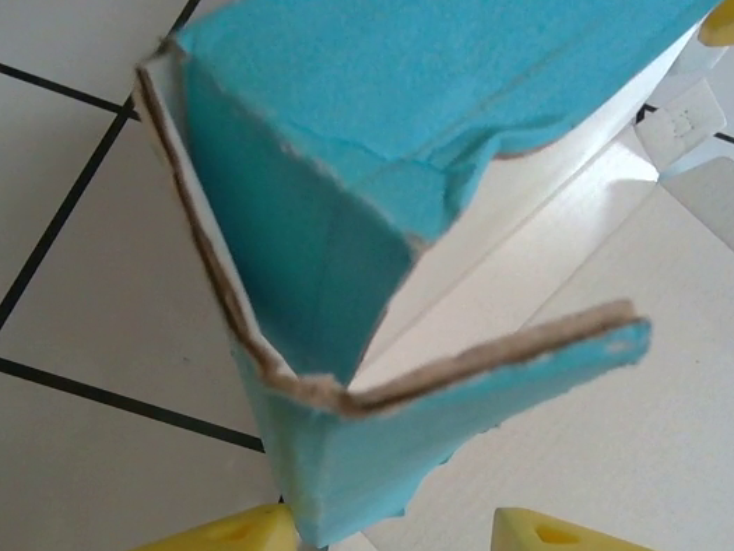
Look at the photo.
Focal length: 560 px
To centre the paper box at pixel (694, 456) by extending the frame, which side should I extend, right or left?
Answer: right
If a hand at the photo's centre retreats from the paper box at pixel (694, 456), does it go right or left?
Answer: left
